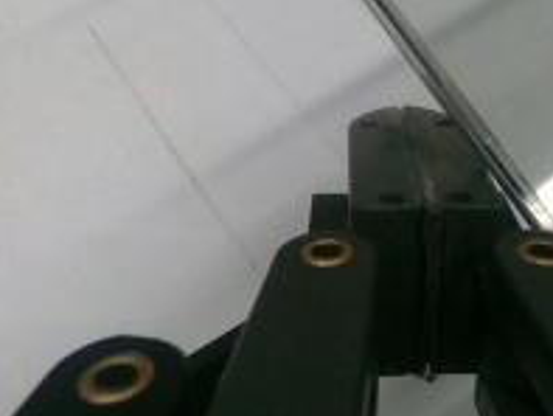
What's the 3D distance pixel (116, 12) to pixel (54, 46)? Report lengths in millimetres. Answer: 18
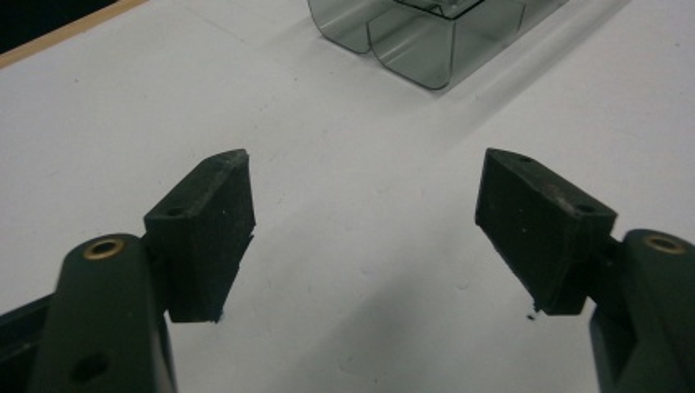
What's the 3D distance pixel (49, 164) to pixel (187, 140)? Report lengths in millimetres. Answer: 83
